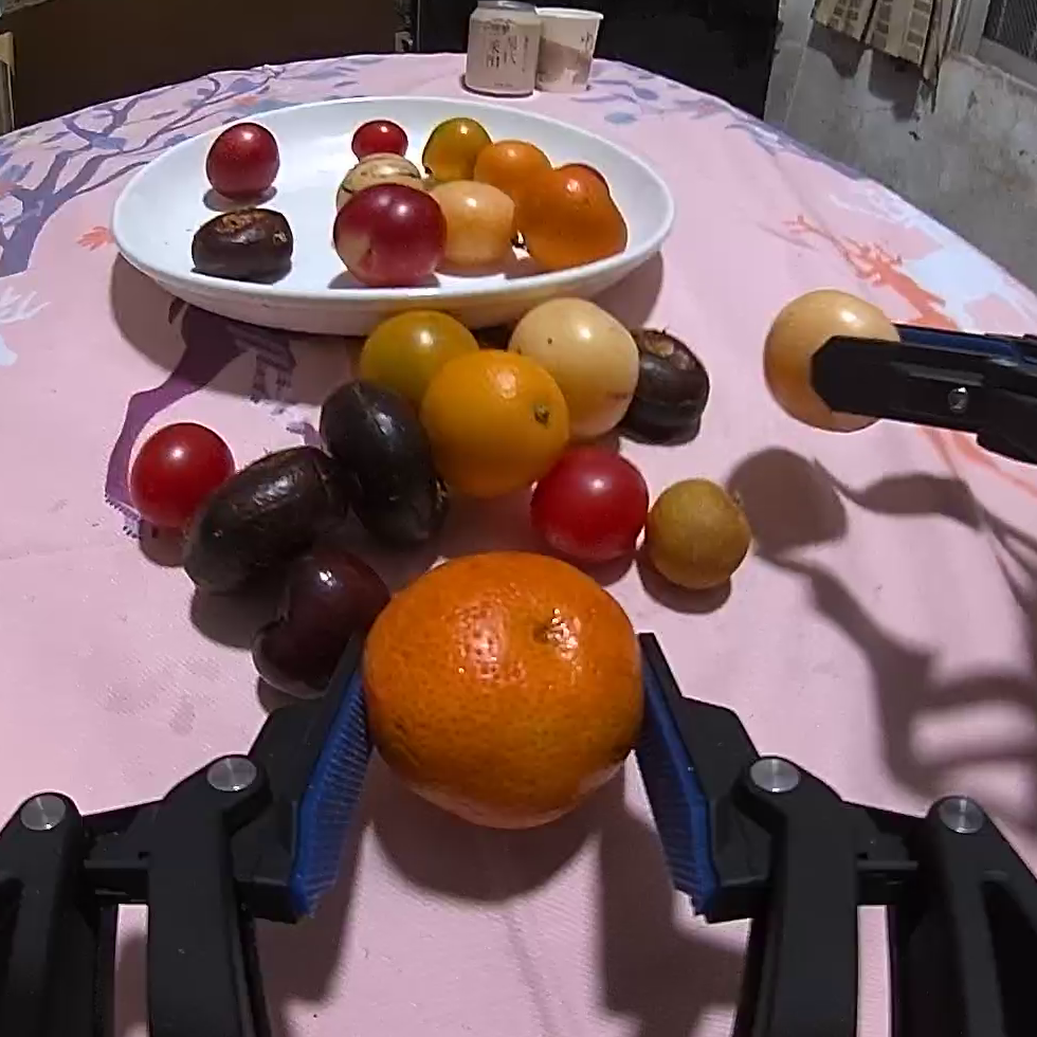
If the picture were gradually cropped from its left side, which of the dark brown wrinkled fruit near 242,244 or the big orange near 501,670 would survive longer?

the big orange

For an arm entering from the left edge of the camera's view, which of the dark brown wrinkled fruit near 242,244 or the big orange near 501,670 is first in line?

the dark brown wrinkled fruit

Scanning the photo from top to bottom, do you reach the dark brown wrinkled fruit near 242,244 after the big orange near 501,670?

no

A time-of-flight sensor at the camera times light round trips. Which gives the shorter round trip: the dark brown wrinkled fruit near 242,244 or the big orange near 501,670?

the big orange

